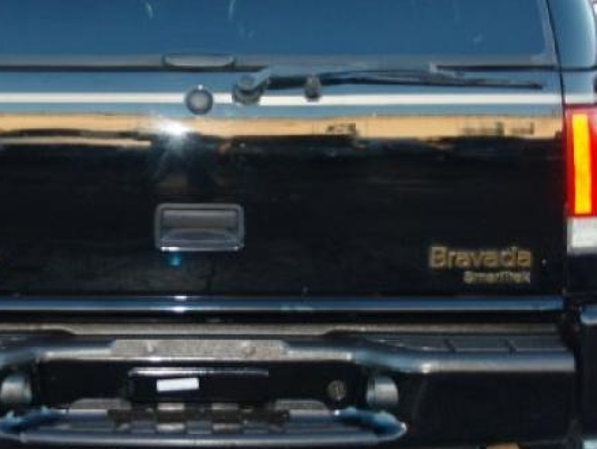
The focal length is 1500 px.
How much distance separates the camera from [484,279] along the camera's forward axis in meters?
3.33

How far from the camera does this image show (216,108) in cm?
321

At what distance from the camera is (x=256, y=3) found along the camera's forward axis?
133 inches

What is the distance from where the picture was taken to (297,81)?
325 cm

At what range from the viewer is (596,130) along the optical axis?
10.9 ft

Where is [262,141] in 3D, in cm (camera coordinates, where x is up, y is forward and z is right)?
(18, 324, -8)

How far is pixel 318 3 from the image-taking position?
11.0 ft

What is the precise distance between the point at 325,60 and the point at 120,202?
54 centimetres

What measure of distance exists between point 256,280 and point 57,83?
0.61 metres

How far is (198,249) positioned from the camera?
129 inches

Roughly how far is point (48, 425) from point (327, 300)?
66 centimetres

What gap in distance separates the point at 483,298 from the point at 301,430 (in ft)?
1.62

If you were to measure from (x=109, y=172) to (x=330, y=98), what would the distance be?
50cm

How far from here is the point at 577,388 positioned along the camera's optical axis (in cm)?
331

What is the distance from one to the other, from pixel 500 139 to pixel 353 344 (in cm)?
55

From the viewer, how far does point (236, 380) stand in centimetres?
327

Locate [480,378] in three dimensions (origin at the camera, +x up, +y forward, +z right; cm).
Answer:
(-33, 324, 38)

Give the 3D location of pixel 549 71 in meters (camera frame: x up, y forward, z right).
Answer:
(0.33, 3.30, 0.55)
